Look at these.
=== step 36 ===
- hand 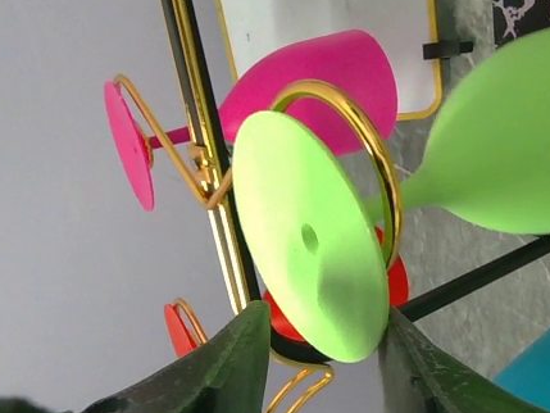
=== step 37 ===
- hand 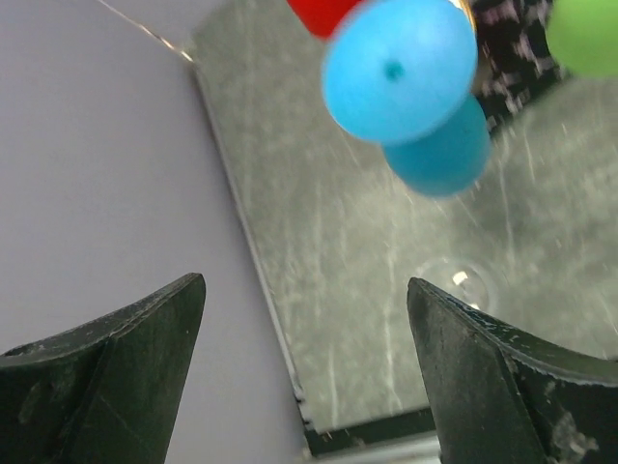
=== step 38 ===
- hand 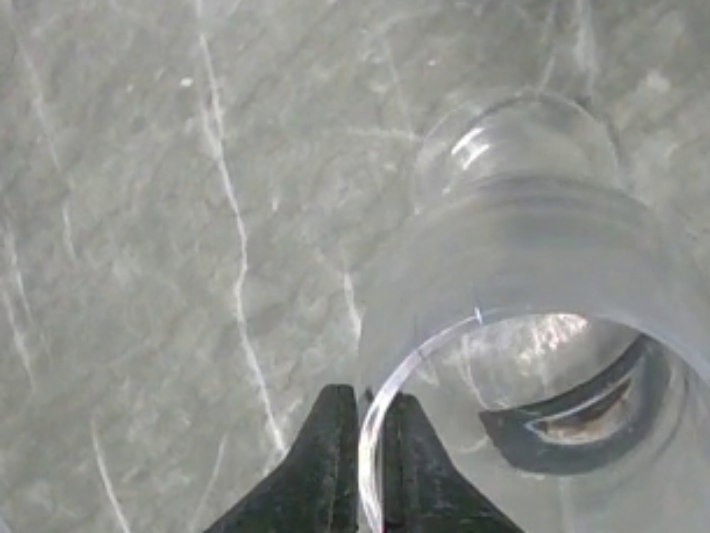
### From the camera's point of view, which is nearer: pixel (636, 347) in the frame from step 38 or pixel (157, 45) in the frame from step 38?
pixel (636, 347) in the frame from step 38

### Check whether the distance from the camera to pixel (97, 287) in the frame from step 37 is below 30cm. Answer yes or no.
no

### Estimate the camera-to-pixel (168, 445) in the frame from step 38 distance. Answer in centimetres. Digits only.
36.9

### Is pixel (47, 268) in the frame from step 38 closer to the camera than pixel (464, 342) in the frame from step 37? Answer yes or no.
no

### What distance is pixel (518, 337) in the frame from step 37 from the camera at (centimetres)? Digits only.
8.6

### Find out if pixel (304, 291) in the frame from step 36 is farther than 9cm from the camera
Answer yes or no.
yes

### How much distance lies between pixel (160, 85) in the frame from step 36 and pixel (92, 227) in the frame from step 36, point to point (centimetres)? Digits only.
17.7

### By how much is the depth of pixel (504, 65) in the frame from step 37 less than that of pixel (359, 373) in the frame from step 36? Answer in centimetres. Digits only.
30.0

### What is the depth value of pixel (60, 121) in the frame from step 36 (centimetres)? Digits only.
53.7

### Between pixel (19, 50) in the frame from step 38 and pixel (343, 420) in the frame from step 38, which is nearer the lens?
pixel (343, 420) in the frame from step 38

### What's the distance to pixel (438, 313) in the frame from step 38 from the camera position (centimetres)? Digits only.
15.3

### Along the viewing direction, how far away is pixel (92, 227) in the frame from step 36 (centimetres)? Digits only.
58.9

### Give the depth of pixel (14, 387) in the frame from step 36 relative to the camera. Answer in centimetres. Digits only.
60.6

